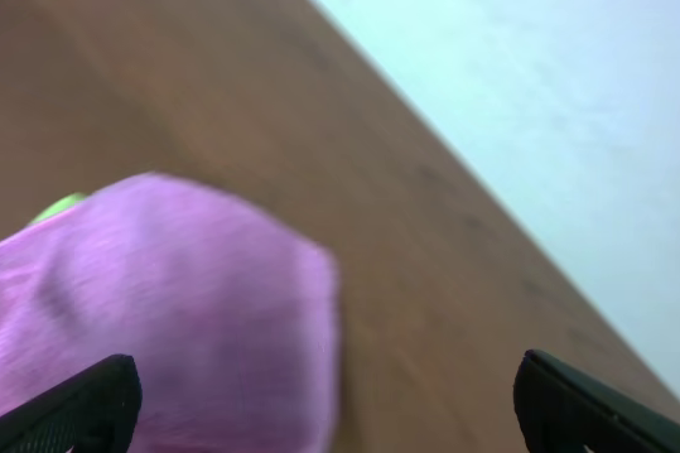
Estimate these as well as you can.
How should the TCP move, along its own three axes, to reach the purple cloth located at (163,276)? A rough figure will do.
71 millimeters to the left, then 30 millimeters down, then 86 millimeters forward.

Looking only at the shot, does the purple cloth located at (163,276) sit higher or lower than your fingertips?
Higher.

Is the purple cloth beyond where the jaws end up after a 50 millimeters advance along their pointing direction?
Yep.

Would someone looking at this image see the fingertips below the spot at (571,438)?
Nope.

